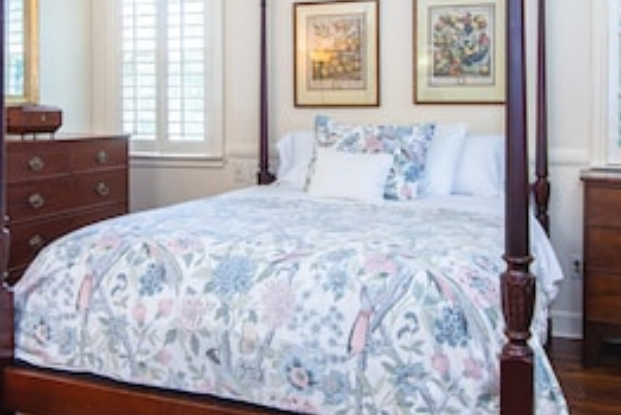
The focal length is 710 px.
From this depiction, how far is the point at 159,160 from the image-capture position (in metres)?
4.77

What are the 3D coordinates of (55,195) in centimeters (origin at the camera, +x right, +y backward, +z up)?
(-135, -376, 7)

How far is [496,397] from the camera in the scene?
1907 mm

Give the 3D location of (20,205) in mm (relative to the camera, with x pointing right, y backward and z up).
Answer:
(-1441, -3537, 23)

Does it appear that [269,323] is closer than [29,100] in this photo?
Yes

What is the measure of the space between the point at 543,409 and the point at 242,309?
2.81 feet

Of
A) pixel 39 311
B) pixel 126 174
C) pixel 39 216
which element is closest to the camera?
pixel 39 311

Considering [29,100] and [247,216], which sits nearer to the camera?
[247,216]

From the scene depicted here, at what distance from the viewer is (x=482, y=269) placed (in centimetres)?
207

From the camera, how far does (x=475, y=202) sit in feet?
10.8

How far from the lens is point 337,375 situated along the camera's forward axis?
2.04 meters

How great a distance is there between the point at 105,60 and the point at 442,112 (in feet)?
7.78

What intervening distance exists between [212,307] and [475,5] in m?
2.60

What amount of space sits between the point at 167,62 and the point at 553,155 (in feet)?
8.28

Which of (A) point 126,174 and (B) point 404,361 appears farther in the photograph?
(A) point 126,174

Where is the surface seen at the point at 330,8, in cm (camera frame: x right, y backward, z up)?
(12, -426, 123)

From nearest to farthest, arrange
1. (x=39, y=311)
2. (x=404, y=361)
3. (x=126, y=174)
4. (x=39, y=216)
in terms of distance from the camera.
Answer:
1. (x=404, y=361)
2. (x=39, y=311)
3. (x=39, y=216)
4. (x=126, y=174)

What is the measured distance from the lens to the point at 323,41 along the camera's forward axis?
14.2 feet

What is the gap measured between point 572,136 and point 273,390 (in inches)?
98.4

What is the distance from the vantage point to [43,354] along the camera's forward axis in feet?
7.96

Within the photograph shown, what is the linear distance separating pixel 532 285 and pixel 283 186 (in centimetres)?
216

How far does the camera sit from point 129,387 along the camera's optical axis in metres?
2.31

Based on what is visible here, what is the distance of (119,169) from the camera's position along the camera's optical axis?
14.0ft
